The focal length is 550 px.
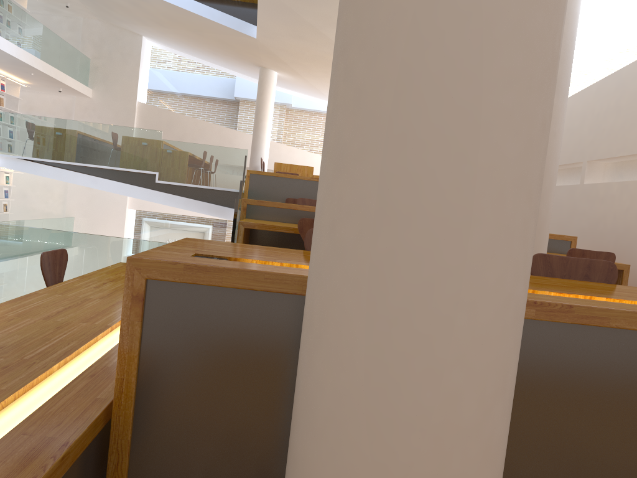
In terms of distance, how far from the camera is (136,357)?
1330mm

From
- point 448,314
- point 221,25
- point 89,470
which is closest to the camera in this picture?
point 448,314

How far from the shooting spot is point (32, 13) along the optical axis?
1423cm

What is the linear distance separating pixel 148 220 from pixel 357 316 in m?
14.8

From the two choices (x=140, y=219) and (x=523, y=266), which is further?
(x=140, y=219)

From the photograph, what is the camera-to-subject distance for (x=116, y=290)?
285 cm

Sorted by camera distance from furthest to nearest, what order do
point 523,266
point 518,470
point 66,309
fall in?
point 66,309, point 518,470, point 523,266

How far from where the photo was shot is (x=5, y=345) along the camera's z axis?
68.8 inches

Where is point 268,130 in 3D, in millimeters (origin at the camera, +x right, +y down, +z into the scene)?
(-1175, -2548, 12949)

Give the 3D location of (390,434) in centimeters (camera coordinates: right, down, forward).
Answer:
(12, 33, 92)

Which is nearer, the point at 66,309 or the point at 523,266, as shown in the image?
the point at 523,266

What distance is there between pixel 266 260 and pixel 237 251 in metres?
0.21

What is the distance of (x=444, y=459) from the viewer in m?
0.92

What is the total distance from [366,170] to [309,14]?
7.63 metres

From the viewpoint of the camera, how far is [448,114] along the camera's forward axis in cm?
88

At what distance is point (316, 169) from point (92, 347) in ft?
43.2

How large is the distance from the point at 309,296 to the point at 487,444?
1.34 feet

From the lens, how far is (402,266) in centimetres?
91

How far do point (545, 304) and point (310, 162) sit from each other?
1368 centimetres

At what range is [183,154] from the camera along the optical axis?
10.3 m

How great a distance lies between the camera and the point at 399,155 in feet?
2.97

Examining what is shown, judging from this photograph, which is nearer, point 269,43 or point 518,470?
point 518,470

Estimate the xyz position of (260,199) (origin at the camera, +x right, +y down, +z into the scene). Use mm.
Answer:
(-821, -564, 7875)
